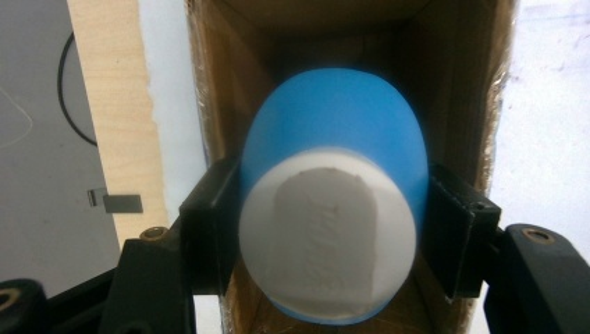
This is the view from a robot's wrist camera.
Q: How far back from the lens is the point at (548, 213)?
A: Approximately 256 mm
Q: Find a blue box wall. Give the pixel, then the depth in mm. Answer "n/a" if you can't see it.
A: n/a
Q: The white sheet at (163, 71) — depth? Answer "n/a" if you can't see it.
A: Approximately 273 mm
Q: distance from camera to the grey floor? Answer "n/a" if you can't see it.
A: Approximately 1039 mm
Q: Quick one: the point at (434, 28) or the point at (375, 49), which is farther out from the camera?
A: The point at (375, 49)
